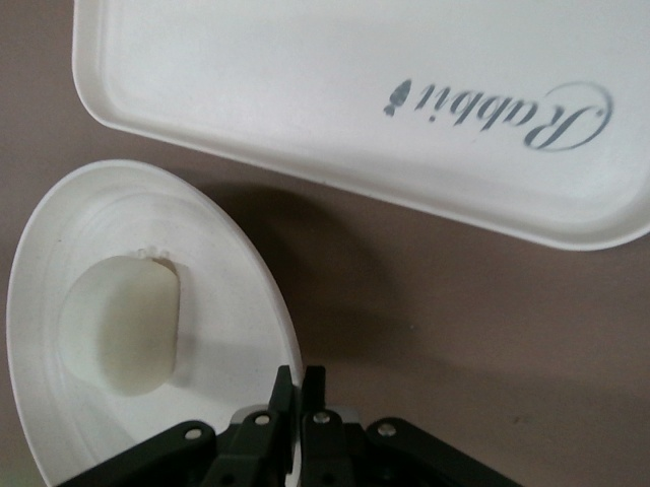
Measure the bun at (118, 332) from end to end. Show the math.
True size ≈ 6.3 cm
Edge pixels: (114, 394), (123, 255)
Apparent size = sqrt((123 - 114)^2 + (394 - 255)^2) = 139 px
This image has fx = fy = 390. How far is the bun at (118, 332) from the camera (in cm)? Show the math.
Depth = focal length * true size / apparent size = 390 * 6.3 / 139 = 17.7 cm
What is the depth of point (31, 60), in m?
0.259
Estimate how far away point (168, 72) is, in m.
0.221
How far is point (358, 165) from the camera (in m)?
0.187
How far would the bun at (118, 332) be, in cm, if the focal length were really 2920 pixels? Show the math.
Depth = focal length * true size / apparent size = 2920 * 6.3 / 139 = 132.3 cm
